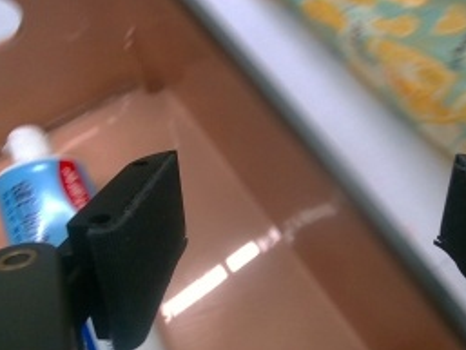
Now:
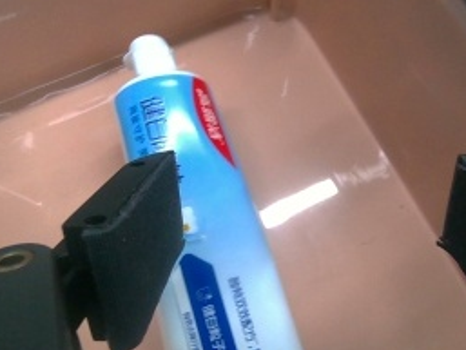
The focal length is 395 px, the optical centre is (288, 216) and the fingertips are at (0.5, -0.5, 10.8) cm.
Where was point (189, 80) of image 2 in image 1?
[55, 163]
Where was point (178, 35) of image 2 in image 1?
[58, 120]
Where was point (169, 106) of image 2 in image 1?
[38, 187]
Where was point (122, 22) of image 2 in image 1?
[4, 116]
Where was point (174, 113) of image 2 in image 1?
[43, 192]
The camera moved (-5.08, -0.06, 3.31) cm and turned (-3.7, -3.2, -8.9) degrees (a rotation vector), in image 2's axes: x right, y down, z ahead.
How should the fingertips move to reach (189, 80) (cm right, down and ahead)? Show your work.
In image 1: (55, 163)
Lens distortion: small
Without the rotation = (55, 163) rotated by (3.7, 3.2, 8.9) degrees = (93, 106)
Shift in x = 93 - 189 = -96 px
Pixels from centre = 93 - 288 = -195 px
Depth = (focal length * move right - pixels from centre * move ahead) / shift = (395 * (-5.08) - (-195) * 3.31) / (-96) = (-2006.6 - (-645.45)) / (-96) = -1361.15 / (-96) = 14.2 cm
Right of the camera = (x - centre x) * depth / focal length = (189 - 288) * 14.2 / 395 = -3.6 cm
Down from the camera = (y - centre y) * depth / focal length = (80 - 216) * 14.2 / 395 = -4.9 cm
Offset = (right, down, depth) - fingertips = (-3.6, -4.9, 14.2) - (0.5, -0.5, 10.8) = (-4.1, -4.4, 3.4) cm
Between the fingers? no
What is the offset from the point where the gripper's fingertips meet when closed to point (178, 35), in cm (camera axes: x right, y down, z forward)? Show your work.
In image 1: (58, 120)
Lens distortion: small
Without the rotation = (58, 120) rotated by (3.7, 3.2, 8.9) degrees = (101, 63)
Shift in x = 101 - 178 = -77 px
Pixels from centre = 101 - 288 = -187 px
Depth = (focal length * move right - pixels from centre * move ahead) / shift = (395 * (-5.08) - (-187) * 3.31) / (-77) = (-2006.6 - (-618.97)) / (-77) = -1387.63 / (-77) = 18.0 cm
Right of the camera = (x - centre x) * depth / focal length = (178 - 288) * 18.0 / 395 = -5.0 cm
Down from the camera = (y - centre y) * depth / focal length = (35 - 216) * 18.0 / 395 = -8.2 cm
Offset = (right, down, depth) - fingertips = (-5.0, -8.2, 18.0) - (0.5, -0.5, 10.8) = (-5.5, -7.7, 7.2) cm
Between the fingers? no
